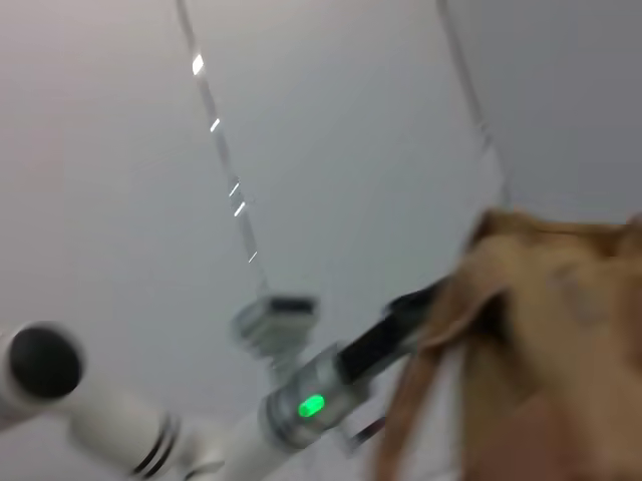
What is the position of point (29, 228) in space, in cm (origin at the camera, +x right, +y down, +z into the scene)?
(-37.6, -1.6, 77.2)

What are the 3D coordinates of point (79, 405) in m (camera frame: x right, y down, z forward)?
(-0.201, 0.132, 0.496)

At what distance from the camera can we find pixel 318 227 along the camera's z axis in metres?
0.88

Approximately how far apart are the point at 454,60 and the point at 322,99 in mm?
230

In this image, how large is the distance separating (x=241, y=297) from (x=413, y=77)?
17.06 inches

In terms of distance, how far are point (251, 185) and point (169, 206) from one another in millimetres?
117

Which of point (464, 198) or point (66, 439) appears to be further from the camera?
point (464, 198)

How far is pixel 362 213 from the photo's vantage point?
2.966 ft

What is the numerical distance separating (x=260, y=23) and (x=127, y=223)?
34.6 cm

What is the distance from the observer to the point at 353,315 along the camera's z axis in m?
0.88

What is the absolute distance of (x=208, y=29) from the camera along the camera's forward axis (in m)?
0.86

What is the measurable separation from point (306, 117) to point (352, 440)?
470 millimetres

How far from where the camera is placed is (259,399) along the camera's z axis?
0.83 m

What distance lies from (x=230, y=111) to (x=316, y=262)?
246 millimetres

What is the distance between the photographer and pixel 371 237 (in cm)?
90.3

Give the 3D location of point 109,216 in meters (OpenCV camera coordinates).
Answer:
(-0.285, -0.033, 0.799)

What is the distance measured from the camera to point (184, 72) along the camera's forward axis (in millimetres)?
845

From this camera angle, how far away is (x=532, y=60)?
82.4 centimetres

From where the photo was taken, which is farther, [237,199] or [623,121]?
[237,199]

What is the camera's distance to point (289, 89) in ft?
2.92
